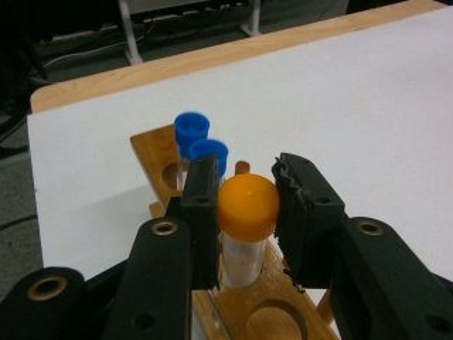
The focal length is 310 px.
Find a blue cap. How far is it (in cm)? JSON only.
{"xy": [191, 123], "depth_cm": 14.2}
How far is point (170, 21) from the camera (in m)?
2.057
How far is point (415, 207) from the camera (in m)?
0.259
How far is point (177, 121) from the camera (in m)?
0.143
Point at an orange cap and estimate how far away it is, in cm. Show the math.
Location: (247, 194)
Edge pixels: (248, 174), (248, 241)
Span in the image = 241 - 174 = 67 px
Physical span ≈ 1.9 cm
Distance from the camera = focal length × physical span / span in the image = 310 × 1.9 / 67 = 8.8 cm
